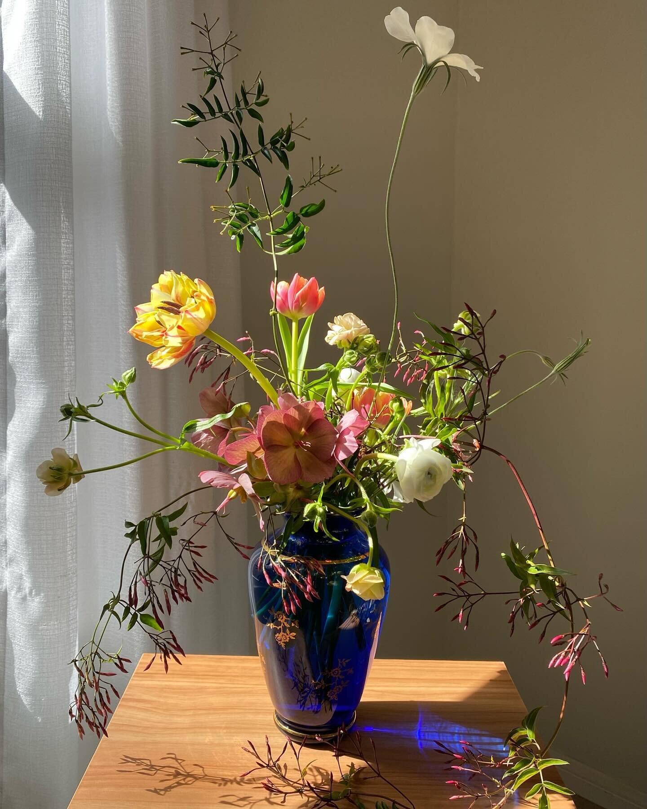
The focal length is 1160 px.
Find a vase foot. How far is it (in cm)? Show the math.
Position in the image: (311, 732)
Edges: (279, 730), (346, 732)
Apparent size = √((346 - 279)² + (732 - 730)²) = 67 px
True size ≈ 6.9 cm
Distance from the camera = focal length × true size / apparent size = 1160 × 6.9 / 67 = 119.5 cm
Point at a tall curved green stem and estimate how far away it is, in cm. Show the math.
Position in the image: (387, 219)
Edges: (383, 377), (419, 73)
Apparent size = √((419 - 383)² + (377 - 73)²) = 306 px
True size ≈ 27.5 cm
Distance from the camera = focal length × true size / apparent size = 1160 × 27.5 / 306 = 104.2 cm
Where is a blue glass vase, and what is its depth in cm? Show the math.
Position in the image: (315, 630)
Edges: (311, 742), (328, 517)
Apparent size = √((328 - 311)² + (742 - 517)²) = 226 px
True size ≈ 21.8 cm
Distance from the camera = focal length × true size / apparent size = 1160 × 21.8 / 226 = 111.9 cm
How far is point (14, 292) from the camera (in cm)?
137.8
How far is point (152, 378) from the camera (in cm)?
153.9
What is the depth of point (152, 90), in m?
1.51
